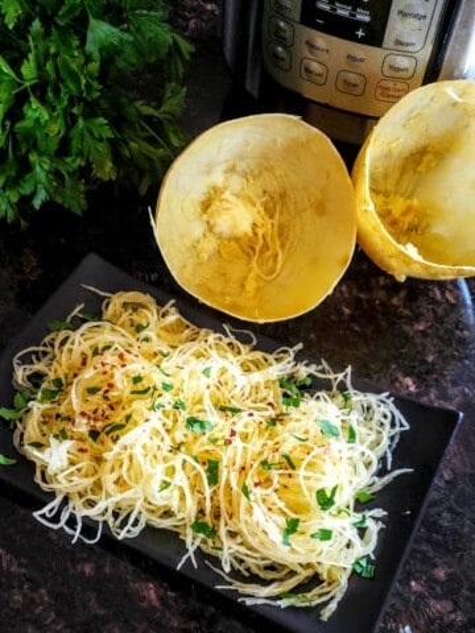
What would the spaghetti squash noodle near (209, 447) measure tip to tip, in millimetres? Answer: Around 216 mm, longest side.
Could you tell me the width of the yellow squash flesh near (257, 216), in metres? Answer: Somewhere near 0.123 m.
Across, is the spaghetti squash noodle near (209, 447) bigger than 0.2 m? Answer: no
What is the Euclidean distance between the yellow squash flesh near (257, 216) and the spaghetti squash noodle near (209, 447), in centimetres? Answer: Somewhere around 16.8 cm.
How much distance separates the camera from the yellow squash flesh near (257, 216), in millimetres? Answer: Roughly 878 mm from the viewpoint.
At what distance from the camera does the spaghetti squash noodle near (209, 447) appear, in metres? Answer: Roughly 0.776 m from the viewpoint.
